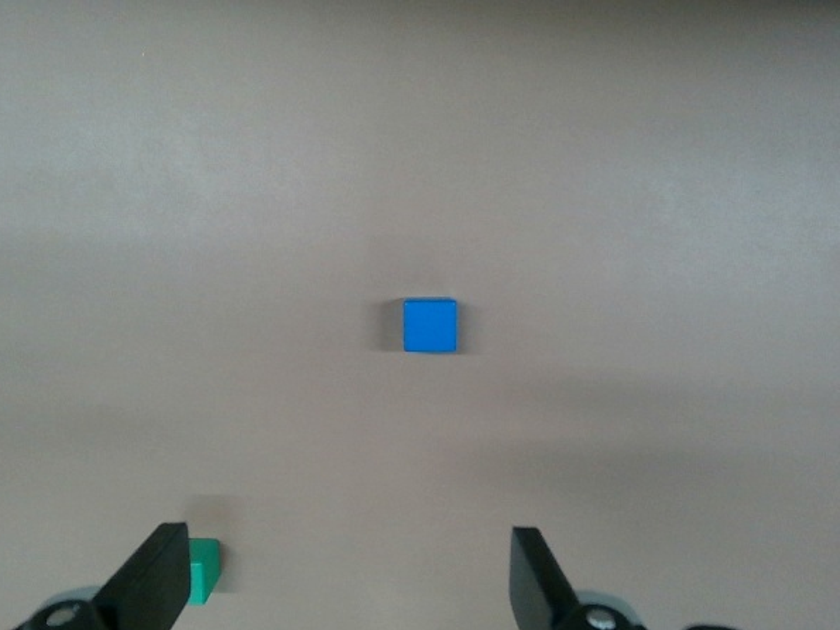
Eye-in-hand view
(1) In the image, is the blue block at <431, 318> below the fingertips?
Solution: no
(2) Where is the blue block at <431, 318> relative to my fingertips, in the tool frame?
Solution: right by 5.1 cm / up by 4.0 cm / forward by 36.1 cm
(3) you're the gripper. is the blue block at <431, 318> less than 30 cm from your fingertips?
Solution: no
